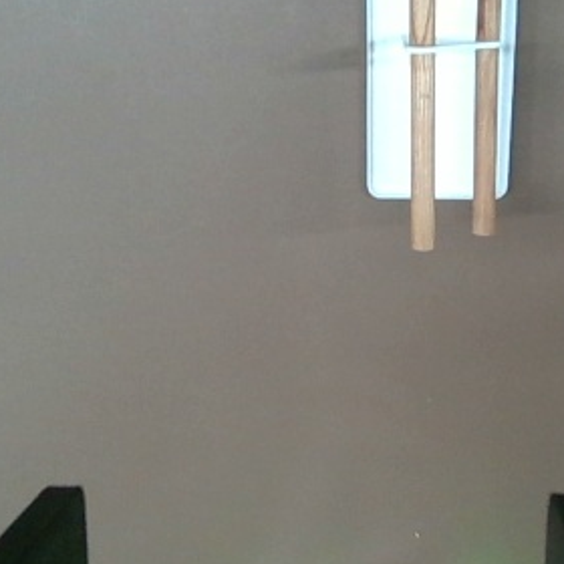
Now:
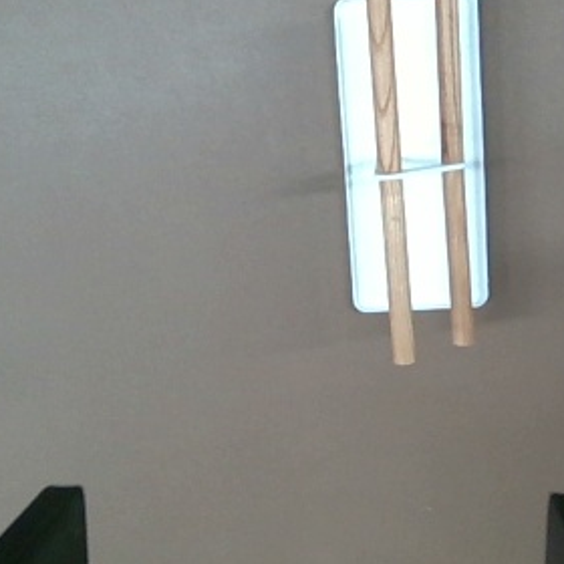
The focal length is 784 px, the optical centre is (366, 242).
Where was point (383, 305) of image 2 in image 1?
[402, 190]
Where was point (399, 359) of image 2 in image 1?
[418, 245]
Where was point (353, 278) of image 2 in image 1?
[368, 163]
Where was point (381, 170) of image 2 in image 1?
[414, 42]
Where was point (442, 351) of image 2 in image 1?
[460, 240]
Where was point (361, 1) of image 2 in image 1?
out of view
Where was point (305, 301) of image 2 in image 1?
[317, 183]
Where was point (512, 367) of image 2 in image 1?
[525, 263]
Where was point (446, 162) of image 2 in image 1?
[481, 39]
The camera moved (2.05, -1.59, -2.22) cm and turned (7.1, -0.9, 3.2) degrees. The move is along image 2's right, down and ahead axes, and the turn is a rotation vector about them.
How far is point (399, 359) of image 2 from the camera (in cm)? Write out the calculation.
Same point in image 1: (418, 245)
Lens distortion: small
With the camera's turn undone = (418, 245) rotated by (-7.1, 0.9, -3.2) degrees = (434, 339)
Parallax in x = 434 - 399 = 35 px
Pixels from centre = 434 - 366 = 68 px
Depth = (focal length * move right - pixels from centre * move ahead) / parallax = (784 * 2.05 - 68 * (-2.22)) / 35 = (1607.2 - (-150.96)) / 35 = 1758.16 / 35 = 50.2 cm
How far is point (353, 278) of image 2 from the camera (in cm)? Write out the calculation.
Same point in image 1: (368, 163)
Lens distortion: small
With the camera's turn undone = (368, 163) rotated by (-7.1, 0.9, -3.2) degrees = (379, 260)
Parallax in x = 379 - 353 = 26 px
Pixels from centre = 379 - 366 = 13 px
Depth = (focal length * move right - pixels from centre * move ahead) / parallax = (784 * 2.05 - 13 * (-2.22)) / 26 = (1607.2 - (-28.86)) / 26 = 1636.06 / 26 = 62.9 cm
